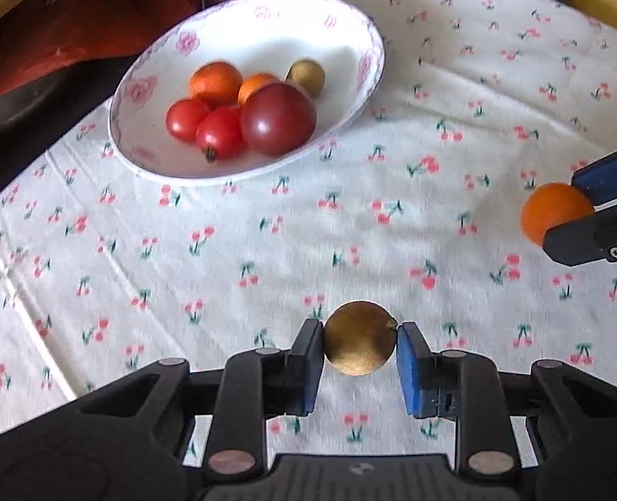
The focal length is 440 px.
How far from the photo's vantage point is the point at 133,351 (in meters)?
0.21

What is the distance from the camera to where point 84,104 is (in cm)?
38.7

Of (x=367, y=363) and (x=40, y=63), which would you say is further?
(x=40, y=63)

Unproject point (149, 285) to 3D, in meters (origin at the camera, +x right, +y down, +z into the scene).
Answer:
(-0.088, 0.020, 0.233)

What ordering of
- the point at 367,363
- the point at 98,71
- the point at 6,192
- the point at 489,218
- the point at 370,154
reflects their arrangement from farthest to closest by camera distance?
the point at 98,71 > the point at 6,192 > the point at 370,154 > the point at 489,218 > the point at 367,363

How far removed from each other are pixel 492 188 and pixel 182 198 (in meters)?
0.18

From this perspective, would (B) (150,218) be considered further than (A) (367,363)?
Yes

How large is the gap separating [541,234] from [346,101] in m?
0.14

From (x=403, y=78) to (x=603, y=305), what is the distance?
0.19 metres

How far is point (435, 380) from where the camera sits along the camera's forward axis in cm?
10.9

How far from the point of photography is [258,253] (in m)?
0.23

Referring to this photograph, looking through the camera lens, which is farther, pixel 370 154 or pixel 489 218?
pixel 370 154

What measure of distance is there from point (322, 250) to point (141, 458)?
0.17 metres

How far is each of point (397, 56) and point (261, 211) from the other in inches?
5.87

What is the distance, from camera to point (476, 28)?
286 mm

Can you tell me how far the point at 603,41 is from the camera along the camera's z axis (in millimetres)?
254

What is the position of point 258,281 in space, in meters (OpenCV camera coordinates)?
(-0.026, 0.016, 0.223)

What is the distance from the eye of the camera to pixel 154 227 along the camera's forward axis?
25.1 cm

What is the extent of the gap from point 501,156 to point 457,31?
125 mm

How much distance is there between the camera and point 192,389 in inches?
3.68

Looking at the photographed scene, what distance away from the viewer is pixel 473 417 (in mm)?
73

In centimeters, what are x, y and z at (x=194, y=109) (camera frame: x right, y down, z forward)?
(-7.1, -8.4, 25.2)

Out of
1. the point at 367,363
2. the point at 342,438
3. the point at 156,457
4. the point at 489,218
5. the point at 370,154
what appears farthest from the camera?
the point at 370,154
